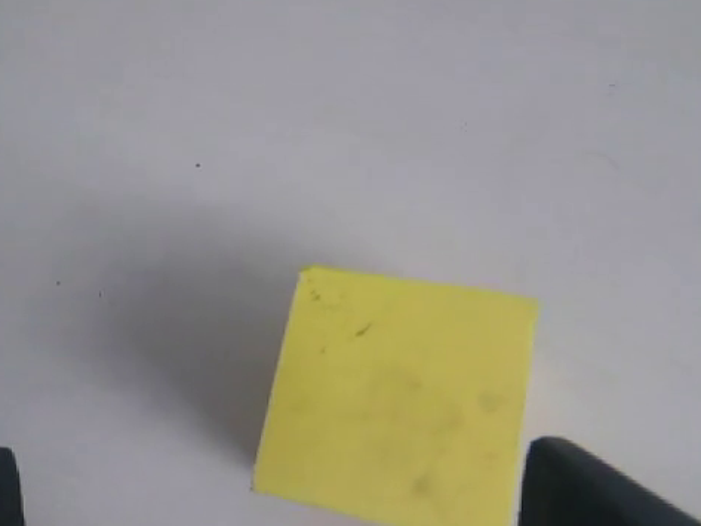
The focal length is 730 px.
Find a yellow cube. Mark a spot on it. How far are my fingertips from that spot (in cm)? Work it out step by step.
Where the fingertips would meet: at (272, 498), depth ≈ 12.0 cm
Yellow cube: at (394, 418), depth ≈ 17.9 cm
Ahead = object depth - fingertip depth = 17.9 - 12.0 = 5.9 cm
Right of the fingertips ≈ 3.1 cm
Down from the fingertips ≈ -0.3 cm
Straight-line distance = √(ahead² + right² + down²) = √(5.9² + 3.1² + (-0.3)²) = 6.7 cm
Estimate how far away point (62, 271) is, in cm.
29.0
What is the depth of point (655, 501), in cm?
9.5
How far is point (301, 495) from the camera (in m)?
0.179
